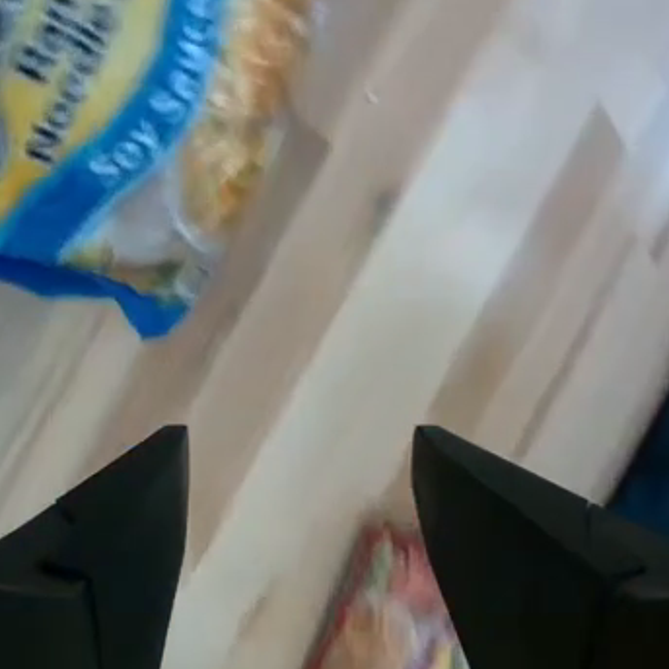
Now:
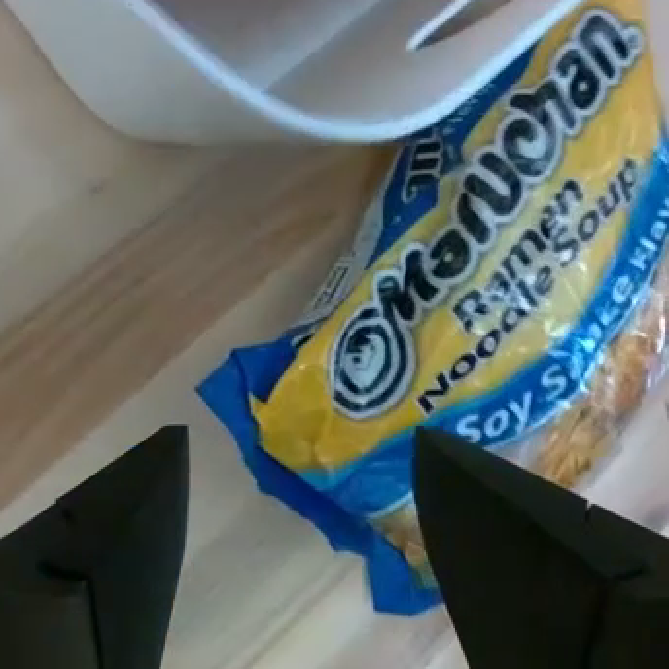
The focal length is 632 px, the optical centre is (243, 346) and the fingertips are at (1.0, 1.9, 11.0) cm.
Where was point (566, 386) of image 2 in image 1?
[185, 107]
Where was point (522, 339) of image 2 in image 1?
[108, 75]
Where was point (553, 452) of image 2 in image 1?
[202, 162]
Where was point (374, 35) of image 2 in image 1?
out of view
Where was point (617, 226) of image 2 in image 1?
out of view
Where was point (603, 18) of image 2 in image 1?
out of view
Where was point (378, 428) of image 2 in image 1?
[8, 187]
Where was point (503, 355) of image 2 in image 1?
[97, 95]
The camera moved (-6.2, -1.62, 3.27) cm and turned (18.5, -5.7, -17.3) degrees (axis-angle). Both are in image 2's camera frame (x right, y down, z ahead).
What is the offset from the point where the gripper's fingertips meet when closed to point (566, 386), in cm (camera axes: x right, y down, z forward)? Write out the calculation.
Same point in image 1: (185, 107)
Lens distortion: small
With the camera's turn undone = (185, 107) rotated by (-18.5, 5.7, 17.3) degrees = (289, 322)
Parallax in x = 289 - 566 = -277 px
Pixels from centre = 289 - 243 = 46 px
Depth = (focal length × move right - pixels from centre × move ahead) / parallax = (632 × (-6.2) - 46 × 3.27) / (-277) = (-3918.4 - 150.42) / (-277) = -4068.82 / (-277) = 14.7 cm
Right of the camera = (x - centre x) × depth / focal length = (566 - 243) × 14.7 / 632 = 7.5 cm
Down from the camera = (y - centre y) × depth / focal length = (386 - 346) × 14.7 / 632 = 0.9 cm
Offset = (right, down, depth) - fingertips = (7.5, 0.9, 14.7) - (1.0, 1.9, 11.0) = (6.5, -1.0, 3.7) cm
Would the fingertips close on that exact spot? no
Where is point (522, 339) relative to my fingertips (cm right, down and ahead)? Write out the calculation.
Same point in image 1: (108, 75)
Lens distortion: small
With the camera's turn undone = (108, 75) rotated by (-18.5, 5.7, 17.3) degrees = (230, 277)
Parallax in x = 230 - 522 = -292 px
Pixels from centre = 230 - 243 = -13 px
Depth = (focal length × move right - pixels from centre × move ahead) / parallax = (632 × (-6.2) - (-13) × 3.27) / (-292) = (-3918.4 - (-42.51)) / (-292) = -3875.89 / (-292) = 13.3 cm
Right of the camera = (x - centre x) × depth / focal length = (522 - 243) × 13.3 / 632 = 5.9 cm
Down from the camera = (y - centre y) × depth / focal length = (339 - 346) × 13.3 / 632 = -0.1 cm
Offset = (right, down, depth) - fingertips = (5.9, -0.1, 13.3) - (1.0, 1.9, 11.0) = (4.9, -2.0, 2.3) cm
Would the fingertips close on that exact spot? no
